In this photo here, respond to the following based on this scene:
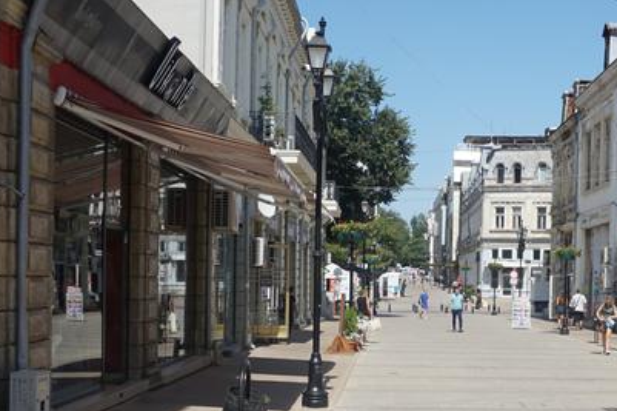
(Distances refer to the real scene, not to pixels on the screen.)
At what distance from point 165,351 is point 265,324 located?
10.8 meters

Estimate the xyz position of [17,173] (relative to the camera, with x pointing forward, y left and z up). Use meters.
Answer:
(11.19, 2.75, 0.28)

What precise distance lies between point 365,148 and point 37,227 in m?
35.2

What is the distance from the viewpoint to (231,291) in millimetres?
26332

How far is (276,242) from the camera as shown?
3553 cm

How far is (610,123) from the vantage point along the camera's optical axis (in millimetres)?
44915

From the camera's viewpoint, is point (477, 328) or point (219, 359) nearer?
point (219, 359)

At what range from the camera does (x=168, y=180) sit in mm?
19914

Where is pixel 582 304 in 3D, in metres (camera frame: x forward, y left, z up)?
(41.16, -10.55, -3.76)

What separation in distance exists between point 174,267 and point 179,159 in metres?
5.07

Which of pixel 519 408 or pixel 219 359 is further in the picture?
pixel 219 359

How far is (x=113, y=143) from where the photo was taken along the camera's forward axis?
15907 millimetres

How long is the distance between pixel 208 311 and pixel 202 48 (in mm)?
5129

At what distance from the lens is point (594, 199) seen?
154 feet

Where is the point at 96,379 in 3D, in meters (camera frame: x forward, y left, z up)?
(15.08, 2.80, -2.35)

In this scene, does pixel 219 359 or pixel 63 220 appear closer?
pixel 63 220

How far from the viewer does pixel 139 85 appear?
1577cm

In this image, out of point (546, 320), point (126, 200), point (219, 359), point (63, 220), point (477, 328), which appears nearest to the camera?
point (63, 220)

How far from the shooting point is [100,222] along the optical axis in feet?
50.6

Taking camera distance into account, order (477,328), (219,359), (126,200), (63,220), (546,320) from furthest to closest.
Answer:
(546,320)
(477,328)
(219,359)
(126,200)
(63,220)

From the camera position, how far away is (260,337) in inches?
1135

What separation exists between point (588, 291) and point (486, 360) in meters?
24.9

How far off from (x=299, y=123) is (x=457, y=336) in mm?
9207
